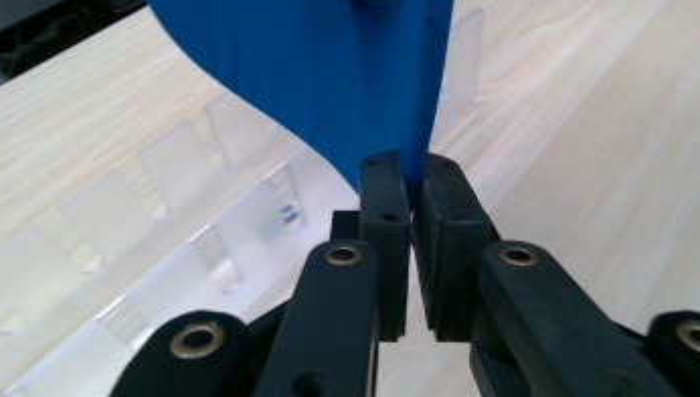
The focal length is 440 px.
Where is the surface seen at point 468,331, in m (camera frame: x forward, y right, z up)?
(0.087, 0.024, -0.027)

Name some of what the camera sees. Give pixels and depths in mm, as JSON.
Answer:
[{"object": "blue cloth", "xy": [332, 59], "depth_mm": 132}]

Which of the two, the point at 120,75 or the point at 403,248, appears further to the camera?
the point at 120,75

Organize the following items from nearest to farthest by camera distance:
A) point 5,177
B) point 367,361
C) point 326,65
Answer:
point 367,361 < point 326,65 < point 5,177

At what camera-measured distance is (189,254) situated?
0.562 feet

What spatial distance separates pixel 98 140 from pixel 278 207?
8.00 inches

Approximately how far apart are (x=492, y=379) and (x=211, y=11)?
13.5 centimetres

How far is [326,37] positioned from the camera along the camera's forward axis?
0.13m

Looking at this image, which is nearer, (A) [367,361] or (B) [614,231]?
(A) [367,361]

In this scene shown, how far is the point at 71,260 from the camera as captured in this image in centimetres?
21.1

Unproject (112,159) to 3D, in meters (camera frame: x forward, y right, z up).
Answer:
(0.312, -0.164, 0.027)

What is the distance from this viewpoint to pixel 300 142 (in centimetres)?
27.9

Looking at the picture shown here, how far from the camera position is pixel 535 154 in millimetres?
251

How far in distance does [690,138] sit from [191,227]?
291mm

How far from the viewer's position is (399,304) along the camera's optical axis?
84mm

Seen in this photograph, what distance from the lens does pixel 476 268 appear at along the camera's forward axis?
0.08 metres

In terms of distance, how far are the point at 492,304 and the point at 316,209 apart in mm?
151

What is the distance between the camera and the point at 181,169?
229mm
